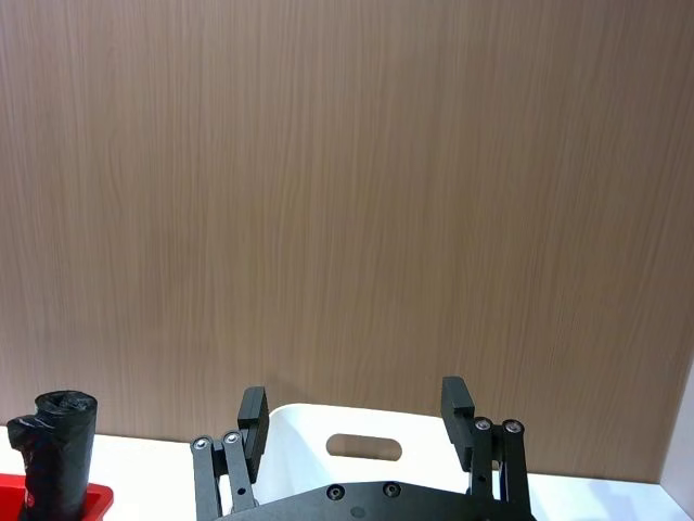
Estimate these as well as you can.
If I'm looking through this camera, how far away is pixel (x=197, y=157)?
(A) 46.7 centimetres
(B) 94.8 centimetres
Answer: A
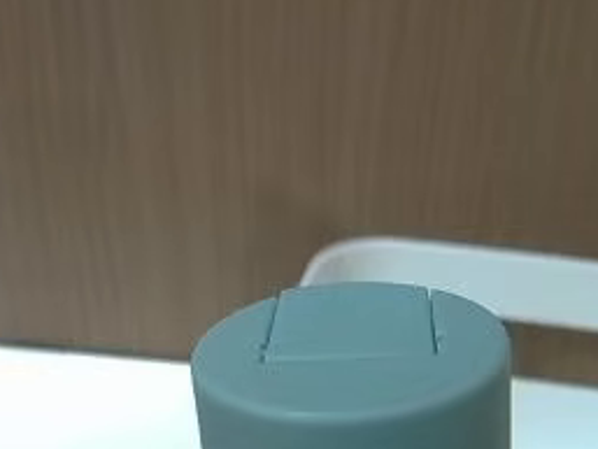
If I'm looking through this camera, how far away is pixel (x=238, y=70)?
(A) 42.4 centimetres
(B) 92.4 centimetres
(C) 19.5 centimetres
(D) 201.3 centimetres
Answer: A
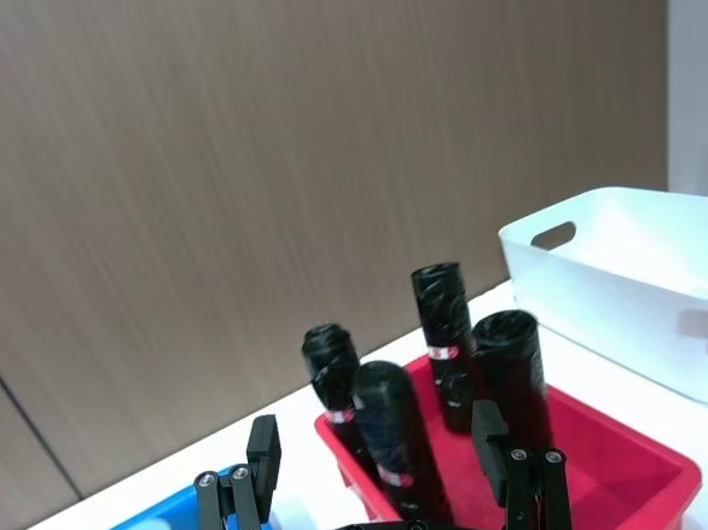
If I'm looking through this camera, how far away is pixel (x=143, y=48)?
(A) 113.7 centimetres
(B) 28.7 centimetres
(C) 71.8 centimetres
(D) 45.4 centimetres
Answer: D
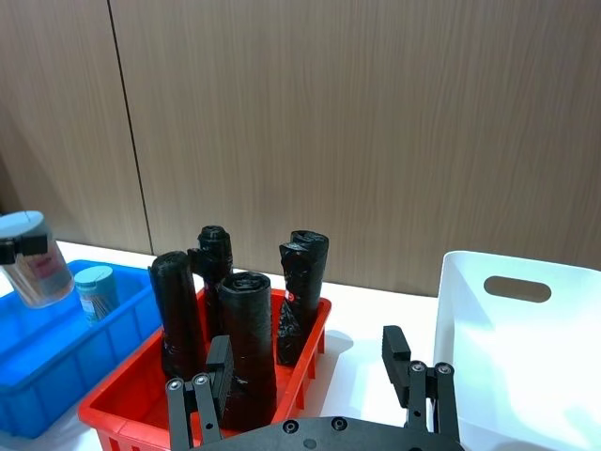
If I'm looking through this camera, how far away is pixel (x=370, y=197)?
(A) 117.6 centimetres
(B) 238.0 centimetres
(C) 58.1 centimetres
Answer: C
